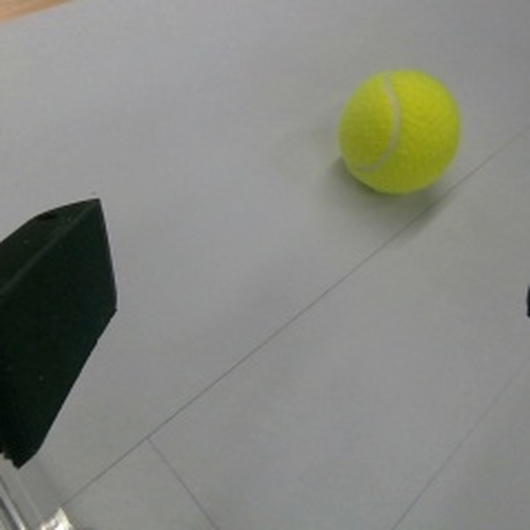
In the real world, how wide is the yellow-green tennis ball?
~0.063 meters
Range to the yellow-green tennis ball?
~0.237 meters
